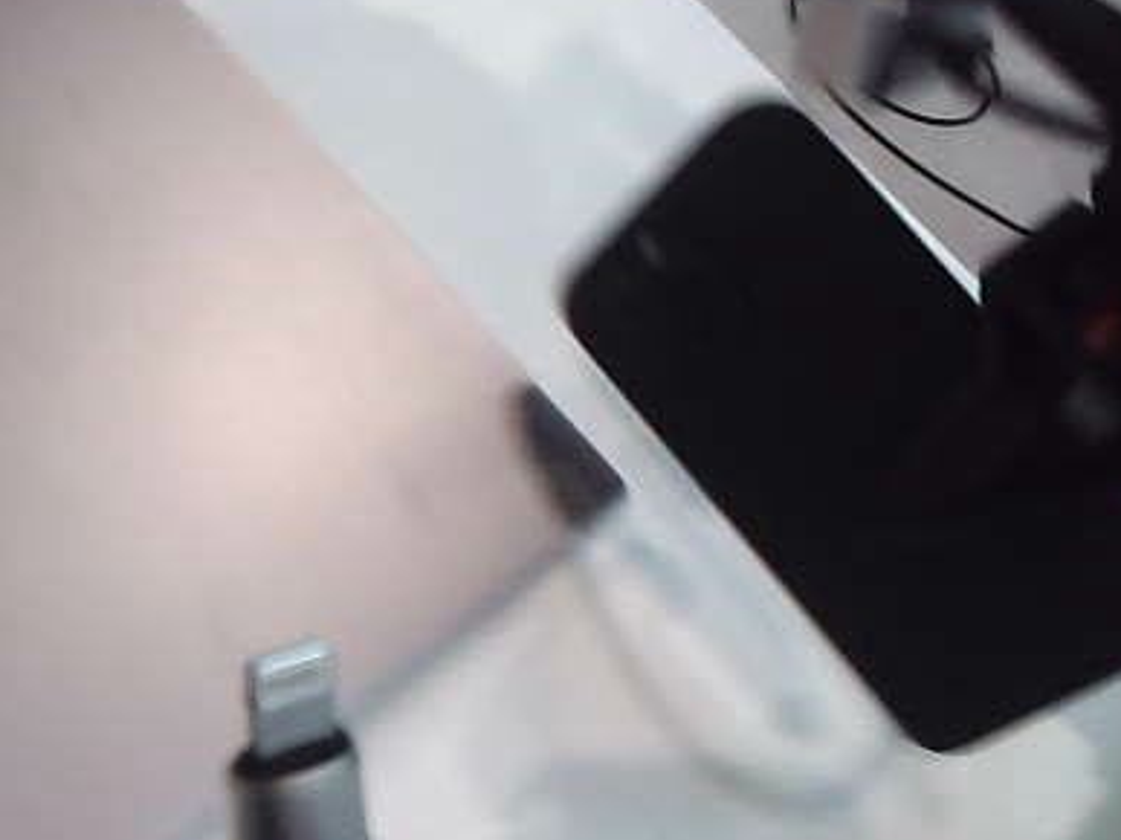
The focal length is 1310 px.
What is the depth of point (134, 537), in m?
0.311
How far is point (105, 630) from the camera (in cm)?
29.9
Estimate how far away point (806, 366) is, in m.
0.319
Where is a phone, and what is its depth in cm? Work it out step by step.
Position in the image: (789, 337)
Endpoints: (659, 190), (1085, 687)
Span in pixels = √((1085 − 659)² + (687 − 190)²) = 655 px
Actual span ≈ 15.7 cm
Distance = focal length × actual span / span in pixels = 1310 × 15.7 / 655 = 31.4 cm
